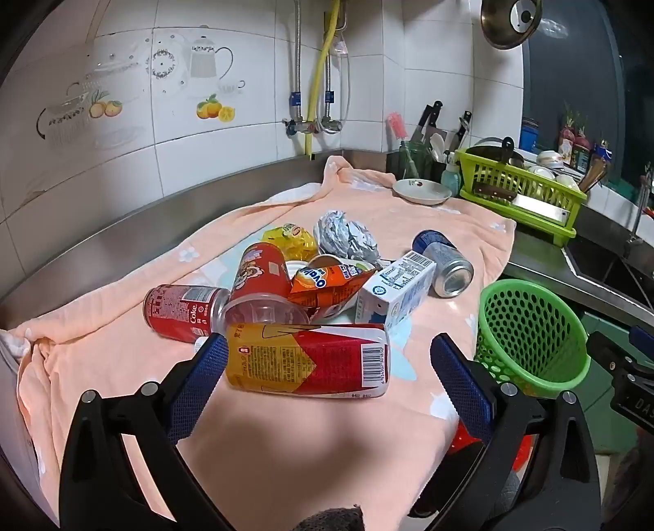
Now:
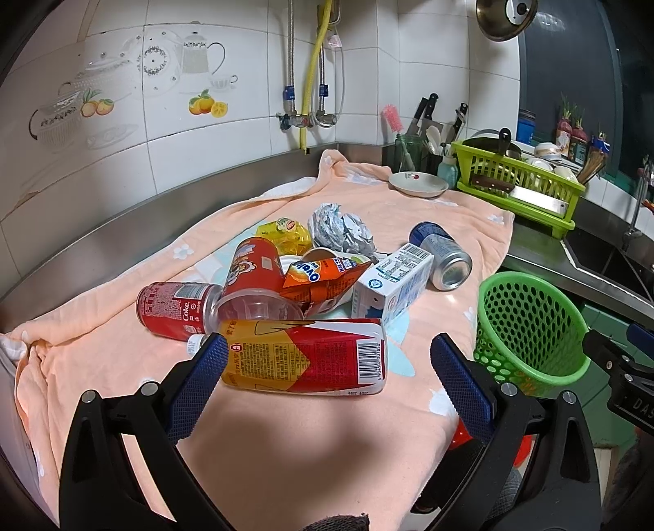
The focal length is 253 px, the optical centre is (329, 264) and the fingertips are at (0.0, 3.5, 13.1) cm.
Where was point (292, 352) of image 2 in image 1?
[299, 355]
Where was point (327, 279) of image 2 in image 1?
[333, 286]
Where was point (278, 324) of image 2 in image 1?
[285, 328]
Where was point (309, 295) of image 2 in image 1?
[315, 300]
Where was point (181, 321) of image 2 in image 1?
[188, 323]
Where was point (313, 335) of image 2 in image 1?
[319, 339]
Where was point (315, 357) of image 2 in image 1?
[321, 360]
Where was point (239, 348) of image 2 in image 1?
[246, 351]
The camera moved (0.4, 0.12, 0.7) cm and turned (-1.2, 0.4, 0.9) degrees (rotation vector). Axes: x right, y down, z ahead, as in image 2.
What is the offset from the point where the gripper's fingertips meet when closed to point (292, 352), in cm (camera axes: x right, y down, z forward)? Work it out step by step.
Match in image 1: (299, 355)
Lens distortion: small
Without the rotation = (299, 355) rotated by (1.2, -0.4, -0.9) degrees = (299, 350)
Disparity in x = 299 − 292 = 7 px, too small to triangulate
Depth by eye ≈ 18.5 cm
Right of the camera ≈ -2.8 cm
Down from the camera ≈ 6.8 cm
From the fingertips = (right, down, depth) − fingertips = (-2.8, 6.8, 18.5) − (0.0, 3.5, 13.1) = (-2.8, 3.3, 5.4) cm
Between the fingers? no
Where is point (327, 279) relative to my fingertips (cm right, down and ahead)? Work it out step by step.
Match in image 1: (333, 286)
Lens distortion: small
Without the rotation = (333, 286) rotated by (1.2, -0.4, -0.9) degrees = (332, 281)
Disparity in x = 332 − 327 = 5 px, too small to triangulate
Depth by eye ≈ 21.0 cm
Right of the camera = (x − centre x) × depth / focal length = (327 − 329) × 21.0 / 253 = -0.2 cm
Down from the camera = (y − centre y) × depth / focal length = (279 − 264) × 21.0 / 253 = 1.2 cm
From the fingertips = (right, down, depth) − fingertips = (-0.2, 1.2, 21.0) − (0.0, 3.5, 13.1) = (-0.2, -2.3, 7.9) cm
Between the fingers? no
